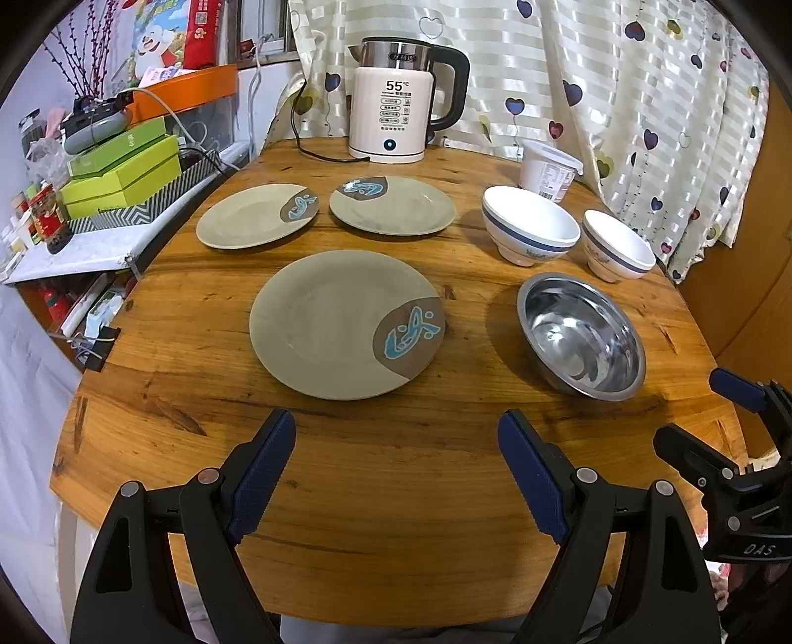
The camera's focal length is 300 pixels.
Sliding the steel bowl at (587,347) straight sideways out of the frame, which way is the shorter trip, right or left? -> right
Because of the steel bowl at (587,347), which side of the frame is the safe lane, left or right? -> left
